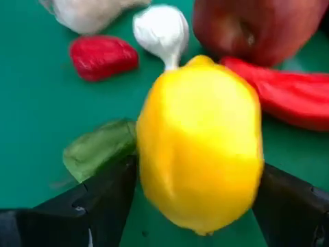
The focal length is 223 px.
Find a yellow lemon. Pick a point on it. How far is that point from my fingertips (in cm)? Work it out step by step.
Where the fingertips would meet: pixel (192, 164), depth ≈ 11.0 cm
Yellow lemon: pixel (199, 140), depth ≈ 8.0 cm
Forward = object depth - fingertip depth = 8.0 - 11.0 = -3.0 cm
Right of the fingertips ≈ 0.0 cm
Down from the fingertips ≈ -1.4 cm
Total distance = √(forward² + right² + down²) = √((-3.0)² + 0.0² + (-1.4)²) = 3.3 cm
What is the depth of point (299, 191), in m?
0.070
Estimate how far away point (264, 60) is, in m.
0.117
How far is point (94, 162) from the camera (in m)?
0.108
